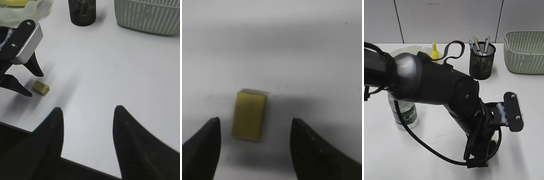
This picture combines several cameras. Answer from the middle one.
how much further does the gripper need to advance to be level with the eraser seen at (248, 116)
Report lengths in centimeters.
1.5
